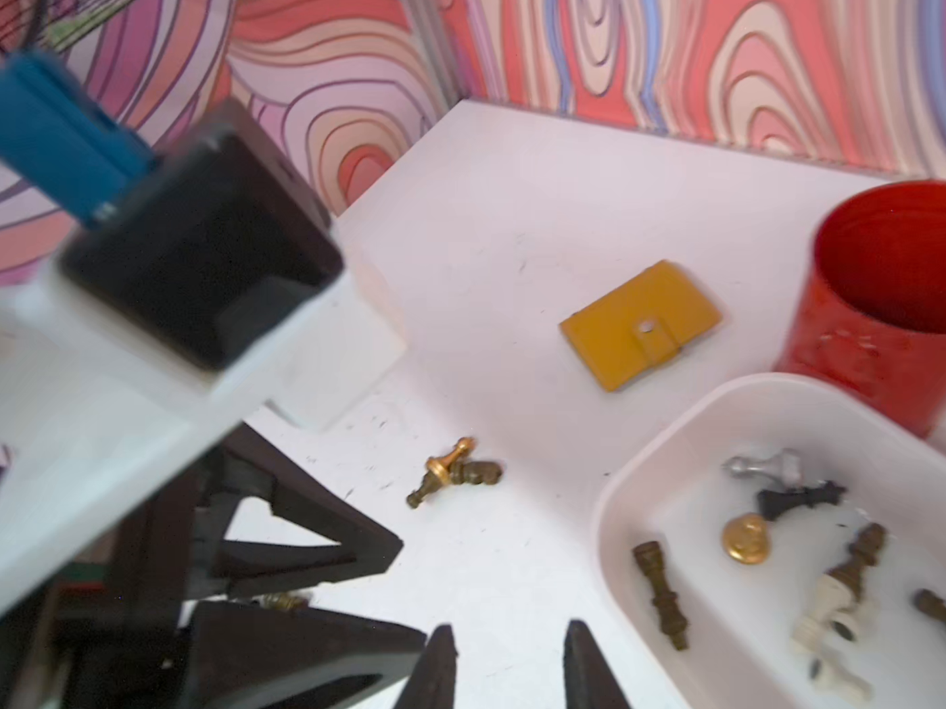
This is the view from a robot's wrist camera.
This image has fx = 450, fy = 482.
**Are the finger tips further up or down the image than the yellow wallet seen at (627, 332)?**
down

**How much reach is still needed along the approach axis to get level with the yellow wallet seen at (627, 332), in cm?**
28.6

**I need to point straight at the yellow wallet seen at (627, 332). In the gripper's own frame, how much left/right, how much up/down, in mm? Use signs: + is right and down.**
(90, 40)

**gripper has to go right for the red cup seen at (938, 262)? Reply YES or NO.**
YES

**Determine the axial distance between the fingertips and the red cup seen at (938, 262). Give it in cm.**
19.5

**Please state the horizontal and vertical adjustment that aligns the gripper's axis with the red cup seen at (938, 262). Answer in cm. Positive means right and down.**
(23.6, -3.2)

